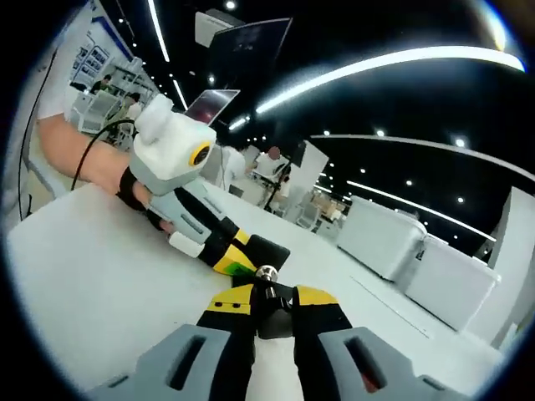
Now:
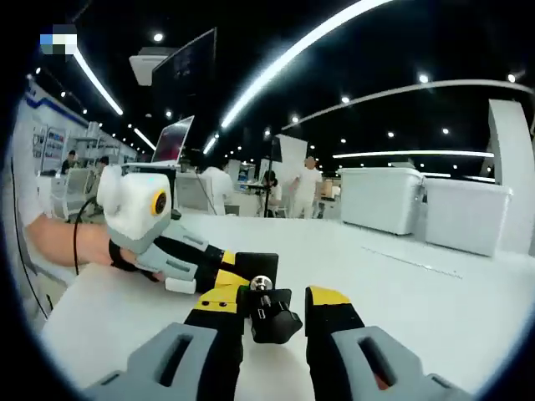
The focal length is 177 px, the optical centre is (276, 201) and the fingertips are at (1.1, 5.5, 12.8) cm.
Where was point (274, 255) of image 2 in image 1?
[287, 250]
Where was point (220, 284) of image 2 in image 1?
[228, 259]
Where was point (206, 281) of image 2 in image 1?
[212, 249]
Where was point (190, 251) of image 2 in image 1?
[206, 215]
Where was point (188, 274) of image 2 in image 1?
[200, 236]
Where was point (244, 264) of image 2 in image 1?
[256, 248]
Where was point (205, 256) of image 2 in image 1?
[220, 226]
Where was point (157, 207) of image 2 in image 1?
[197, 158]
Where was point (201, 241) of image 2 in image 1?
[219, 210]
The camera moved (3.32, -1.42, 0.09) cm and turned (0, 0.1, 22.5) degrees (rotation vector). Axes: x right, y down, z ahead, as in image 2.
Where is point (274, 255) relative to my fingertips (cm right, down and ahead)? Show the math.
In image 1: (287, 250)
Lens distortion: small
Corrected for the turn = (287, 250) rotated by (0, -0.1, -22.5) degrees = (305, 242)
Shift in x = 305 - 274 = 31 px
Pixels from centre = 305 - 276 = 29 px
Depth = (focal length × move right - pixels from centre × move ahead) / shift = (177 × 3.32 - 29 × 0.09) / 31 = (587.64 - 2.61) / 31 = 585.03 / 31 = 18.9 cm
Right of the camera ≈ -0.3 cm
Down from the camera ≈ 5.9 cm
From the fingertips = (right, down, depth) - fingertips = (-0.3, 5.9, 18.9) - (1.1, 5.5, 12.8) = (-1.4, 0.4, 6.1) cm
If I closed now, would that point be between the fingertips? no
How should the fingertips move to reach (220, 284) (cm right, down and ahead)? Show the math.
In image 1: (228, 259)
Lens distortion: too large to triangulate
Depth ≈ 15.3 cm
Right of the camera ≈ -5.5 cm
Down from the camera ≈ 8.1 cm
From the fingertips = (right, down, depth) - fingertips = (-5.5, 8.1, 15.3) - (1.1, 5.5, 12.8) = (-6.6, 2.6, 2.5) cm
If I closed now, would that point be between the fingertips? no
